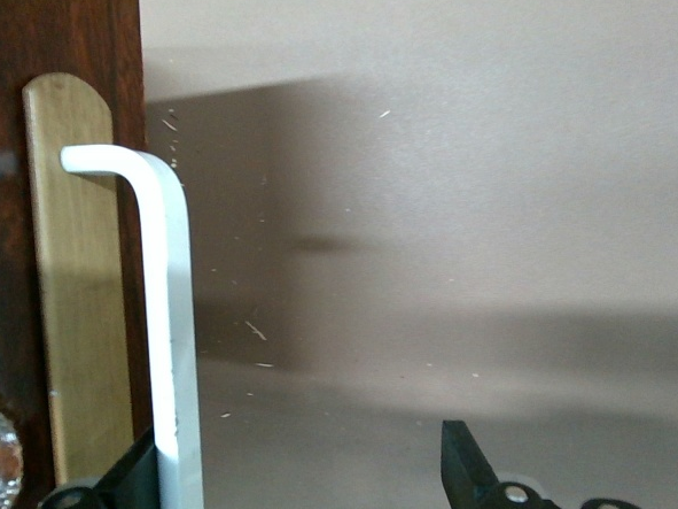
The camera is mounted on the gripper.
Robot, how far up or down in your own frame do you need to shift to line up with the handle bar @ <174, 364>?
up 3.9 cm
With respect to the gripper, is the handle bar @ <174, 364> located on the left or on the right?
left
